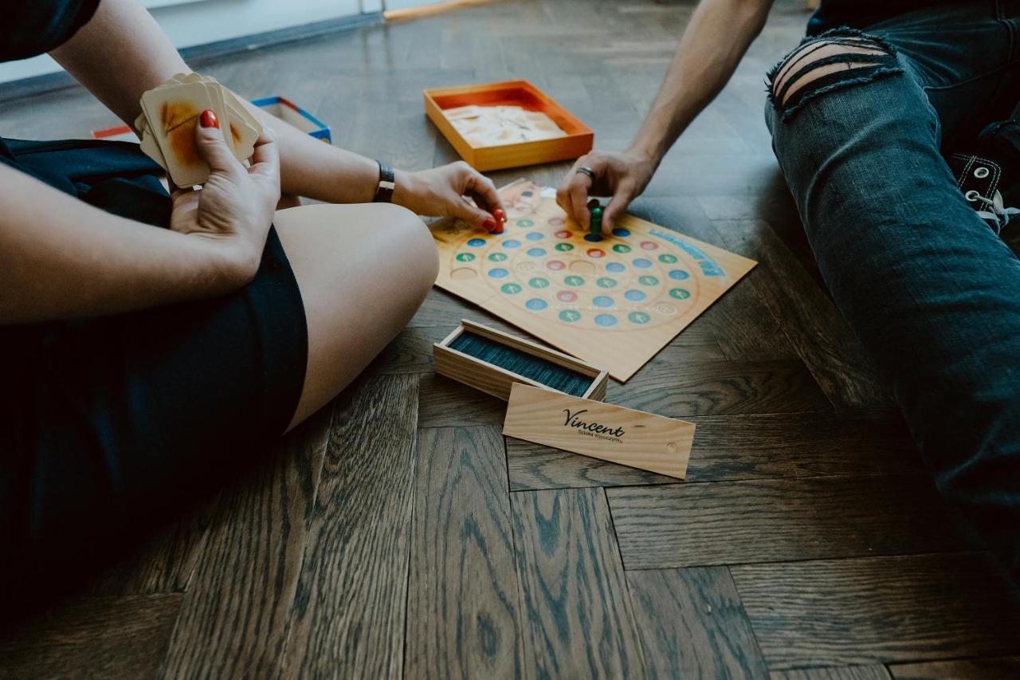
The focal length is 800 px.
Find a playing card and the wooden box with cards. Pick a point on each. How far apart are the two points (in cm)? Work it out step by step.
Playing card: pixel (181, 127), depth: about 61.4 cm
Wooden box with cards: pixel (506, 126), depth: about 115.7 cm
Gap across the image: about 28.6 cm
Depth gap = 115.7 - 61.4 = 54.3 cm
Total distance = sqrt(gap across the image^2 + depth gap^2) = sqrt(28.6^2 + 54.3^2) = 61.4 cm
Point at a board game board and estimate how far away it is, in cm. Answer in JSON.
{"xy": [585, 278], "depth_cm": 83.0}
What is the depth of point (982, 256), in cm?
60.4
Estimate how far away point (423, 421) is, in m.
0.676
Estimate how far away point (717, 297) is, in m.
0.813
